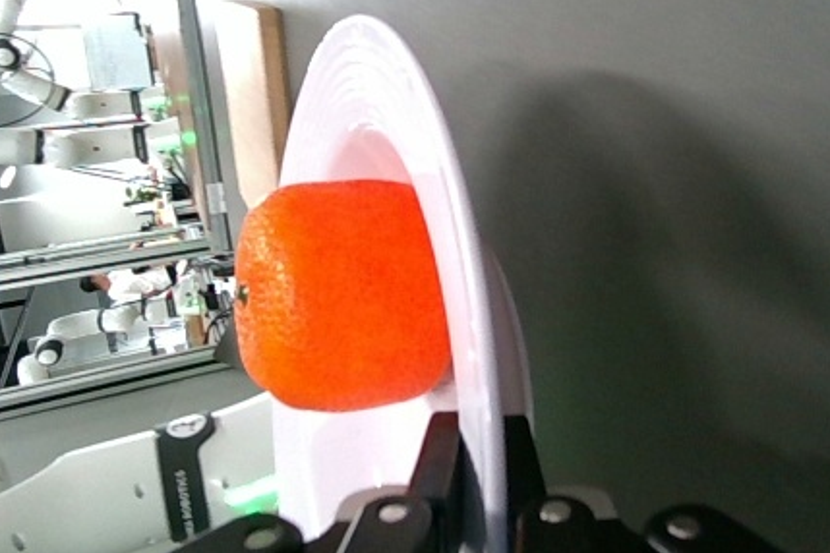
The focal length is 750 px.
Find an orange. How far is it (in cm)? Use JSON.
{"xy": [339, 312], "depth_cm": 19.0}
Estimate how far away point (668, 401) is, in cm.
19.4
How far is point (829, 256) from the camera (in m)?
0.140
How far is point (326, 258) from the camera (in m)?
0.191
